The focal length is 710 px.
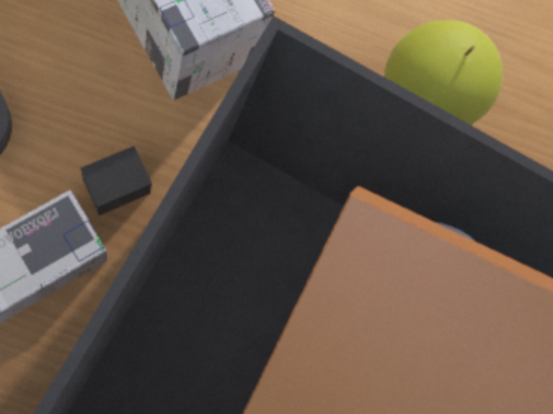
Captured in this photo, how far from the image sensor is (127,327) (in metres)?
0.47

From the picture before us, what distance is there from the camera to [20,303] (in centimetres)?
42.9

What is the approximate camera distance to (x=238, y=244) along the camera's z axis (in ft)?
1.63

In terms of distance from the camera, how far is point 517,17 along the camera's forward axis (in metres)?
0.59

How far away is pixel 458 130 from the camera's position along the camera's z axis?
0.36 metres
